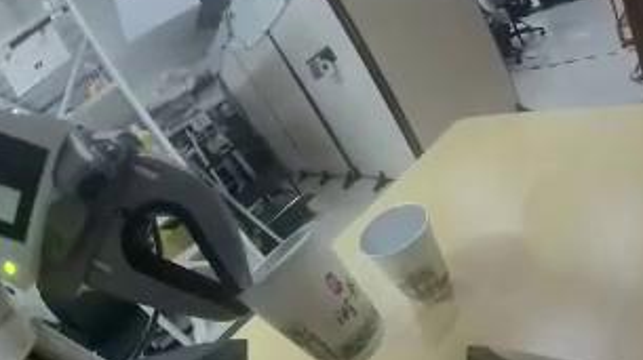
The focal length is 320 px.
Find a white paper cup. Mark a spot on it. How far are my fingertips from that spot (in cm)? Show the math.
Where the fingertips would meet: at (333, 337), depth ≈ 10.7 cm
White paper cup: at (327, 308), depth ≈ 18.0 cm
Ahead = object depth − fingertip depth = 18.0 − 10.7 = 7.3 cm
Right of the fingertips ≈ -0.8 cm
Down from the fingertips ≈ 1.8 cm
Distance = √(ahead² + right² + down²) = √(7.3² + (-0.8)² + 1.8²) = 7.6 cm
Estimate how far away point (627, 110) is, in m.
0.36
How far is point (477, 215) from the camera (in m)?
0.38
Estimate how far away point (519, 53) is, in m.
3.23
